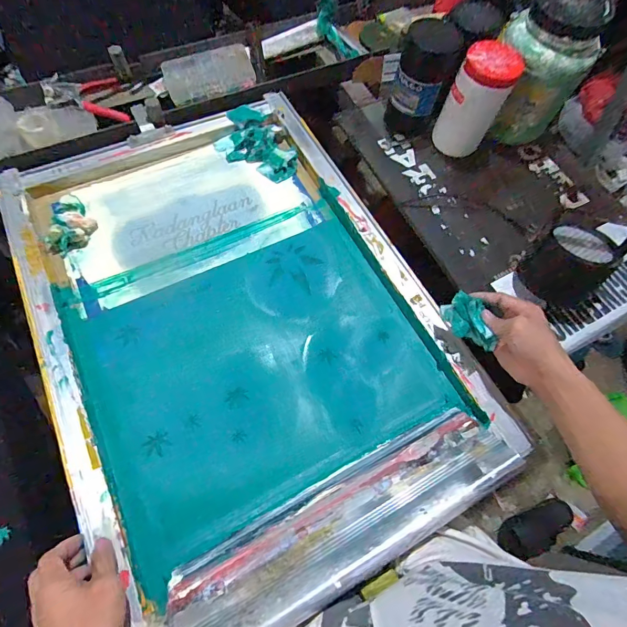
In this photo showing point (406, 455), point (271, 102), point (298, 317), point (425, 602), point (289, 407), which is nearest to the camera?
point (425, 602)

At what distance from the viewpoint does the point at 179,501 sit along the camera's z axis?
1.512 ft

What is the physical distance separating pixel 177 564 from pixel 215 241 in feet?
1.482

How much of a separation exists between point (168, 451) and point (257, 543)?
15.9cm

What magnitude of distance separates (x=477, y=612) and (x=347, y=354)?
32.7 cm

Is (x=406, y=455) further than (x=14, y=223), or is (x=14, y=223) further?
(x=14, y=223)

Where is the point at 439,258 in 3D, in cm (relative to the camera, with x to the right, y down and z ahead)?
(22.5, -9.9, 67.3)

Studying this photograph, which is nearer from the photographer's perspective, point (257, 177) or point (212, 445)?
point (212, 445)

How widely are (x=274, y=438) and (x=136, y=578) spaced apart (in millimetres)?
209

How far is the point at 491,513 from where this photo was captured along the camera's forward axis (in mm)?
478

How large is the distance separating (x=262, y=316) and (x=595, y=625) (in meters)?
0.465

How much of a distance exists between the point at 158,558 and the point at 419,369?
40.2 cm

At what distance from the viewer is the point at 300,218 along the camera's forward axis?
2.150 ft

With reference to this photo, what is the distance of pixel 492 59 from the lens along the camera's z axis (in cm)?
61.6

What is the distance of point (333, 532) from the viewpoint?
40.5 cm

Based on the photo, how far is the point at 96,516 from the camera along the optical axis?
42.5 centimetres

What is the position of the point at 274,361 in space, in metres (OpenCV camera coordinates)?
(-0.056, 0.069, 0.543)

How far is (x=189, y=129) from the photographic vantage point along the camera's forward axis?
0.707 m

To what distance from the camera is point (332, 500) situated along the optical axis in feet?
1.438

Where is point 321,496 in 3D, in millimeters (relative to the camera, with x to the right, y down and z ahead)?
(9, 218, 449)

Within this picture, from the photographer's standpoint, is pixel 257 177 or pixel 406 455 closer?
pixel 406 455

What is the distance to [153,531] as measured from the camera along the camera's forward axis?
44.1 centimetres

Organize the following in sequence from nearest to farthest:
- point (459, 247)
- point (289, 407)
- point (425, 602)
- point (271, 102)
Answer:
point (425, 602)
point (289, 407)
point (459, 247)
point (271, 102)
